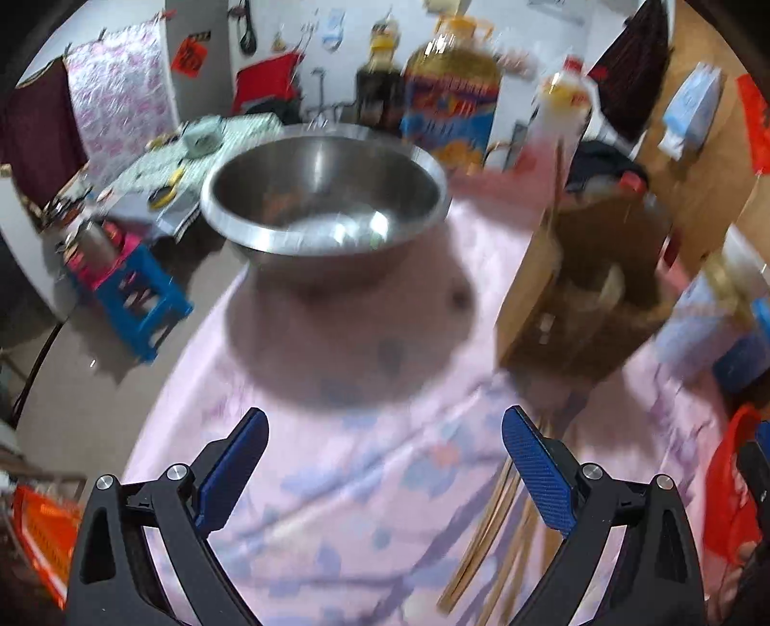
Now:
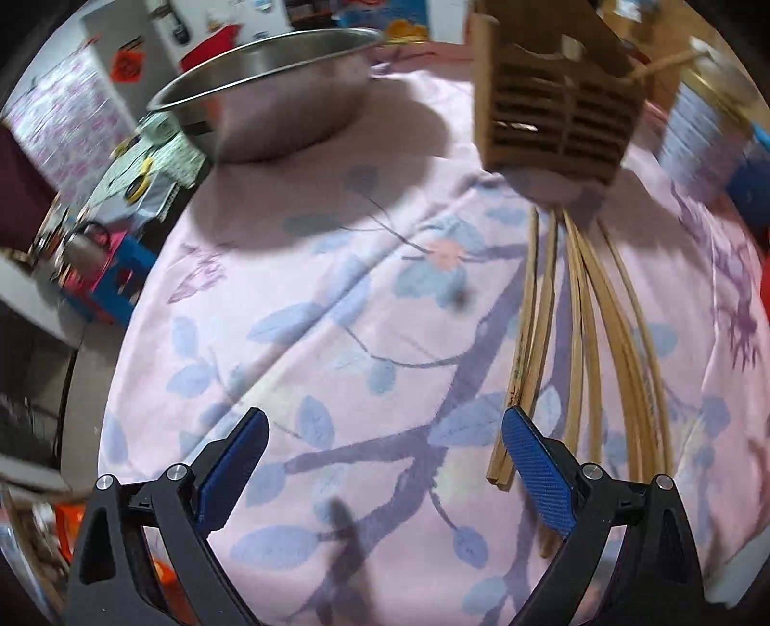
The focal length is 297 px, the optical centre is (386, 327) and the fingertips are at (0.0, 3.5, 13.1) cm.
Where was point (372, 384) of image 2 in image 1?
[373, 542]
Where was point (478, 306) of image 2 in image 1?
[457, 500]
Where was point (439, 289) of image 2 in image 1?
[432, 485]
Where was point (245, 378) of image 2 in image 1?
[275, 514]
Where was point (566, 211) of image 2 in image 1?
[551, 416]
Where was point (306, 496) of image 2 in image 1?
[316, 602]
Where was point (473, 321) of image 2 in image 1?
[451, 512]
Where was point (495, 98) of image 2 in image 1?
[531, 319]
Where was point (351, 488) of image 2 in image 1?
[346, 601]
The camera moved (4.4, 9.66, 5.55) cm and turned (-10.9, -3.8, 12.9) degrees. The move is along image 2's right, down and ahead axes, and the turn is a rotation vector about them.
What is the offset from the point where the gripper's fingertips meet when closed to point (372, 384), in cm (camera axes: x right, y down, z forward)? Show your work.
Same point in image 1: (373, 542)
Lens distortion: too large to triangulate
Depth by eye ≈ 16.0 cm
Right of the camera = (x − centre x) × depth / focal length = (372 − 386) × 16.0 / 297 = -0.8 cm
Down from the camera = (y − centre y) × depth / focal length = (384 − 327) × 16.0 / 297 = 3.1 cm
Offset = (right, down, depth) − fingertips = (-0.8, 3.1, 16.0) − (0.0, 3.5, 13.1) = (-0.8, -0.4, 2.9) cm
If I closed now, would that point be between the fingertips? no
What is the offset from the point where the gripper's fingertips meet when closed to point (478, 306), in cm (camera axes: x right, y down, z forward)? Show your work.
Same point in image 1: (457, 500)
Lens distortion: too large to triangulate
Depth by eye ≈ 17.3 cm
Right of the camera ≈ 5.5 cm
Down from the camera ≈ -1.3 cm
Offset = (right, down, depth) − fingertips = (5.5, -1.3, 17.3) − (0.0, 3.5, 13.1) = (5.5, -4.8, 4.2) cm
If I closed now, would that point be between the fingertips? no
